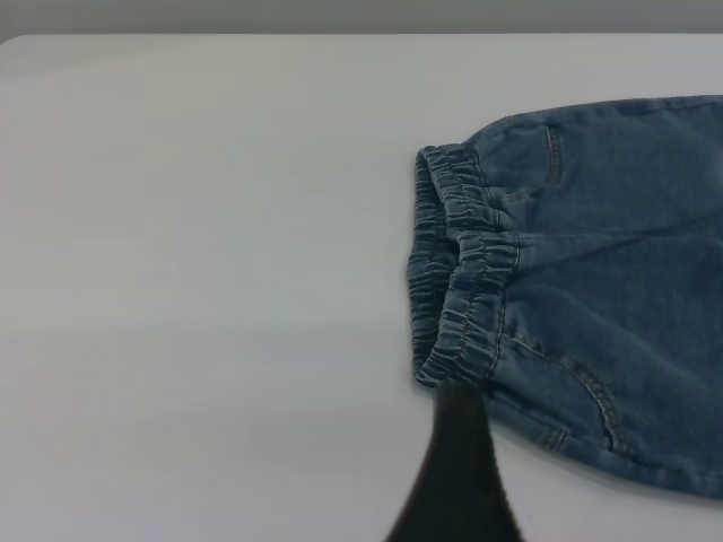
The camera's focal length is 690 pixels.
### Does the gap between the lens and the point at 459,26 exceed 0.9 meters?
No.

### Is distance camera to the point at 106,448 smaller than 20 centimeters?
No.

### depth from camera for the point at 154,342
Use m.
0.485 meters.

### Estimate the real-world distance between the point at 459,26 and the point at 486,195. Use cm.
27.5 centimeters.

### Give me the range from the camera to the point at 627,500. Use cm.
42.2 centimeters.

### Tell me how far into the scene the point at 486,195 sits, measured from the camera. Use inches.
21.9 inches.

